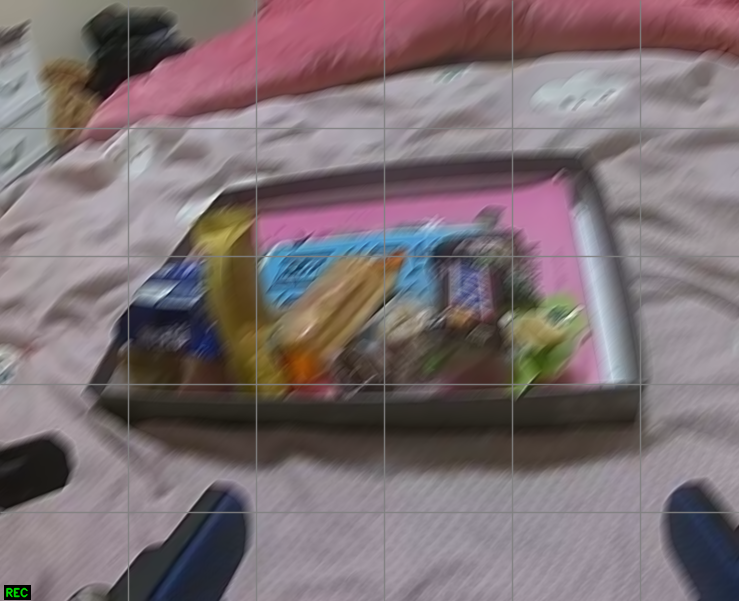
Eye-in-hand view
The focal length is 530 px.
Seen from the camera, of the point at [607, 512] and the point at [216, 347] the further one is the point at [216, 347].
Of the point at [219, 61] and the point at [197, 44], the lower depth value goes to the point at [219, 61].
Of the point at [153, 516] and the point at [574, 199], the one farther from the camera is the point at [574, 199].
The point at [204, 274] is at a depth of 25.1 cm.
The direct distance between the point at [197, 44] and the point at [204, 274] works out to 304.3 cm.
